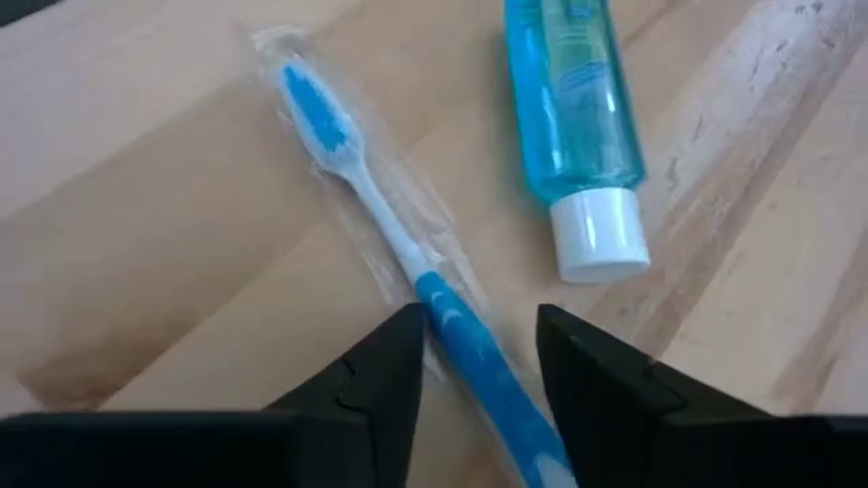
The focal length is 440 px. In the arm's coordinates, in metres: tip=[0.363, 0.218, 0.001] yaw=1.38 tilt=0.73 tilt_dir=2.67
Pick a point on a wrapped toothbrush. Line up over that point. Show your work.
Wrapped toothbrush: pixel (408, 258)
Spot straight below the gripper: (478, 320)
Gap right in the image ≈ -0.020 m
Gap up in the image ≈ 0.012 m
Image right, in the arm's axes = (cos(yaw), sin(yaw)) = (cos(1.38), sin(1.38)) = (0.190, 0.982)
Image up, in the arm's axes = (-sin(yaw), cos(yaw)) = (-0.982, 0.190)
Move = gap right × image right + gap up × image up = -0.020 × (0.190, 0.982) + 0.012 × (-0.982, 0.190) = (-0.016, -0.017) m
New position = tip + move = (0.363, 0.218) + (-0.016, -0.017) = (0.347, 0.201) m
Length of the move = √((-0.016)² + (-0.017)²) = 0.023 m
Lined up before the move (within 0.02 m)? 0.023 ≥ 0.02, so no
